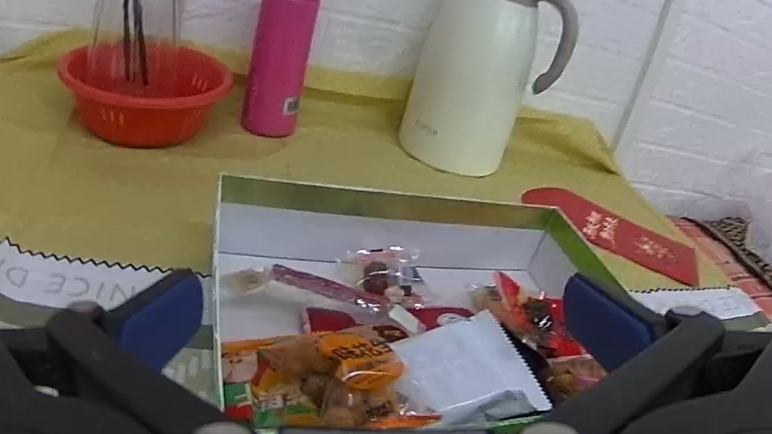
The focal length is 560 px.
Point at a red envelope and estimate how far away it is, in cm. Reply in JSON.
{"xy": [618, 234], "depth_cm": 60.0}
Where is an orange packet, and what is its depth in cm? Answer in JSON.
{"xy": [349, 369], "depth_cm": 24.1}
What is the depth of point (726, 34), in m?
0.81
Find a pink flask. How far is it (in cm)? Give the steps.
Position in the image: (284, 44)
Edge pixels: (253, 39), (310, 50)
Size in pixels = sqrt((310 - 253)^2 + (50 - 39)^2) = 58 px
Actual size: about 6.3 cm
Depth = focal length * actual size / size in pixels = 560 * 6.3 / 58 = 60.8 cm
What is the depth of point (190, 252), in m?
0.39
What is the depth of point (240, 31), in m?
0.64
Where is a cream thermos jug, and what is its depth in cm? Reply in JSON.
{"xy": [476, 70], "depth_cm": 60.9}
